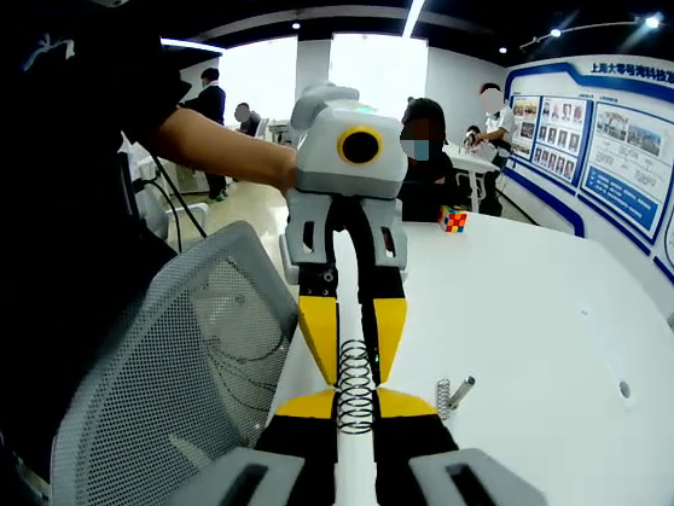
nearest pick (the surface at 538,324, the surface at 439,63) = The surface at 538,324
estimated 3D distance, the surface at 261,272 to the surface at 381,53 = 4.86 metres
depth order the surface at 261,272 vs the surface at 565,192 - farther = The surface at 565,192
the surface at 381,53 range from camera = 3.48 metres
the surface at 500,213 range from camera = 2.35 metres
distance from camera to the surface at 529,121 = 2.62 metres
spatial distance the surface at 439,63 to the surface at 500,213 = 3.13 metres
